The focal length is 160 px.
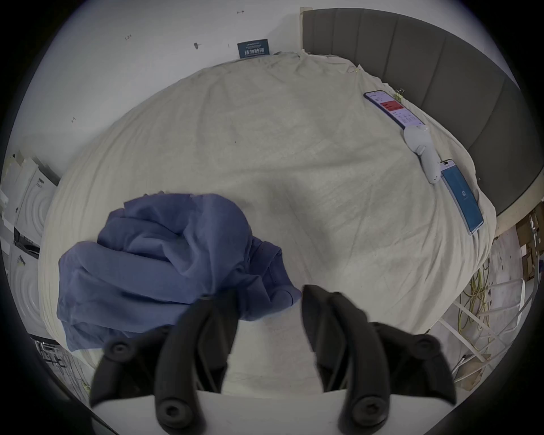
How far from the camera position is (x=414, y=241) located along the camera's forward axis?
15.0 cm

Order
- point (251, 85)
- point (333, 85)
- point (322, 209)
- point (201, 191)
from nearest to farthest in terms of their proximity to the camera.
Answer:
point (322, 209) < point (201, 191) < point (333, 85) < point (251, 85)

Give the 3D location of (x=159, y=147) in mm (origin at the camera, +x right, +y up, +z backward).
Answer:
(-236, 147, -262)

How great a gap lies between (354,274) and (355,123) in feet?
0.84

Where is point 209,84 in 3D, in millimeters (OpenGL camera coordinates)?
(-213, 452, -395)

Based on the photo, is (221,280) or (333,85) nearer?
(221,280)

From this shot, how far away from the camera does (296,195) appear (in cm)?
19.0

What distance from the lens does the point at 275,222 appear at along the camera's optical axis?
0.586 ft

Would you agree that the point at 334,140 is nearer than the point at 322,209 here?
No

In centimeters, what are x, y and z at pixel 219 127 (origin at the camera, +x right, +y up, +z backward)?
(-9.8, 16.8, -25.9)

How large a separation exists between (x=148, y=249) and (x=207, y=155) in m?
0.17

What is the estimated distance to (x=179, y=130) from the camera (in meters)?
0.28

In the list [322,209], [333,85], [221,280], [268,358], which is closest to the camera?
[221,280]

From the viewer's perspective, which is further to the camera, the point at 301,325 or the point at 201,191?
the point at 201,191

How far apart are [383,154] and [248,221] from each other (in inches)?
9.11

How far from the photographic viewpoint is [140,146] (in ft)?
0.91

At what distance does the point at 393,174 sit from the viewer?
0.19m

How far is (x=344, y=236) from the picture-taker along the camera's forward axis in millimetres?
165

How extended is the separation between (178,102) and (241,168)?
15.85 inches

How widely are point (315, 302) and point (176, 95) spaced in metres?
0.70

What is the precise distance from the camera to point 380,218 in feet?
0.55

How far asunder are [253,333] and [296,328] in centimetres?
4.3

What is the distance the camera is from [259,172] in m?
0.21
